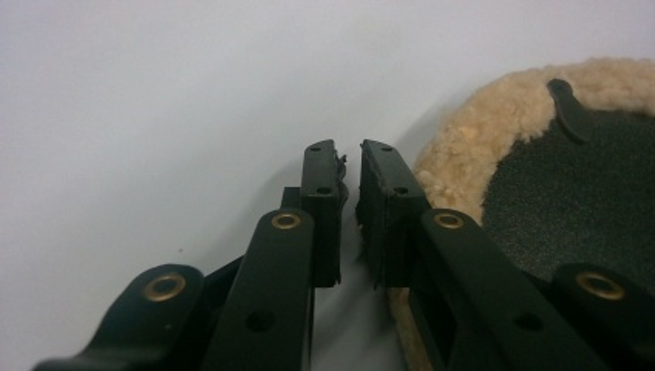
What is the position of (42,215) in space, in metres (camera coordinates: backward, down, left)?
(-0.107, 0.010, 0.092)

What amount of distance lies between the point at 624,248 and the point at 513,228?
3.4 cm

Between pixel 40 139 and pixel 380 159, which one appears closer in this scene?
pixel 380 159

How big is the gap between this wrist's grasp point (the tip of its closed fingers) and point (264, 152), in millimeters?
29

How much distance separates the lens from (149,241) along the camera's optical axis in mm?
105

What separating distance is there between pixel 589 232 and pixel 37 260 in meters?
0.17

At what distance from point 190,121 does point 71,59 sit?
0.06 m

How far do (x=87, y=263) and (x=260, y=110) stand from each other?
74mm

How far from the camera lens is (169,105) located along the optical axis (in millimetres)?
123

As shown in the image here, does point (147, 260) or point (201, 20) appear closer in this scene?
point (147, 260)

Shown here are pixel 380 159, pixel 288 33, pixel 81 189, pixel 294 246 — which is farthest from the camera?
pixel 288 33

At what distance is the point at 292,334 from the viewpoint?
4.8cm

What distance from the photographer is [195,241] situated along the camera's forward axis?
0.11 meters

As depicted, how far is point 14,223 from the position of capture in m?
0.11

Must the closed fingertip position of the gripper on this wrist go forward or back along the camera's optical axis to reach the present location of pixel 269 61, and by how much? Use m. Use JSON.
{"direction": "forward", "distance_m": 0.024}

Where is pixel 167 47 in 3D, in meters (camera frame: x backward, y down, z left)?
(-0.133, -0.055, 0.064)

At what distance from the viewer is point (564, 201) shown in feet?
0.34

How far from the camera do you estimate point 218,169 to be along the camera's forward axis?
115 millimetres

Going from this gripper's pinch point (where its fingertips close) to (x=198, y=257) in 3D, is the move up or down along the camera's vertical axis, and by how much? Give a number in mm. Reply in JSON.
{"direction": "down", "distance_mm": 27}

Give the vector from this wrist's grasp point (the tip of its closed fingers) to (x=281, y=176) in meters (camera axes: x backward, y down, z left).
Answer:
(-0.007, 0.002, 0.020)

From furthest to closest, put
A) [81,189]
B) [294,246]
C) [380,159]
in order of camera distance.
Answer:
[81,189] > [380,159] > [294,246]

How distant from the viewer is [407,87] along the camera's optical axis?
130 mm

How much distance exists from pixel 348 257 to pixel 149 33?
119 mm

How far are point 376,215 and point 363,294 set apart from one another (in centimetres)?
3.1

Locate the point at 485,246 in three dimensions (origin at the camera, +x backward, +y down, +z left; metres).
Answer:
(-0.065, 0.012, -0.031)

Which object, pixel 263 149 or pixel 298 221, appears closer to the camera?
pixel 298 221

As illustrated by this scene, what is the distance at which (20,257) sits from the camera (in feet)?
0.34
